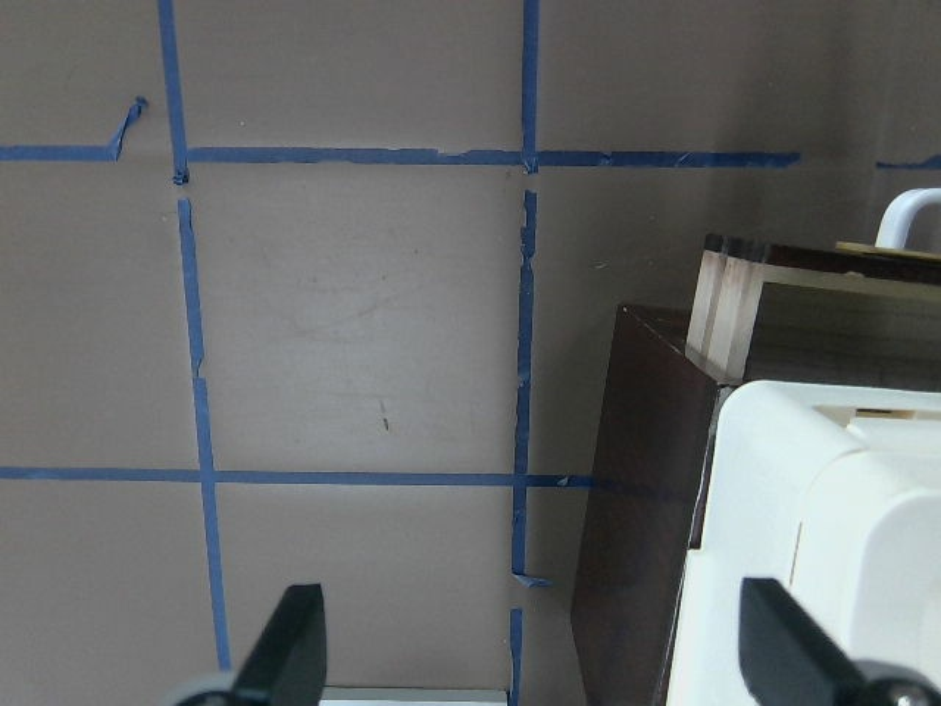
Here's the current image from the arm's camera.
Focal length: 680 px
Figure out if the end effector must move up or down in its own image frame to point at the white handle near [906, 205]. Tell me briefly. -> Up, as the camera sees it.
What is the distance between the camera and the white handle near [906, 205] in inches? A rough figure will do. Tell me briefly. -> 16 in from the camera.
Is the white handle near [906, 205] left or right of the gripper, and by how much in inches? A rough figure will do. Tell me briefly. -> 9 in to the right to line up with the white handle near [906, 205].
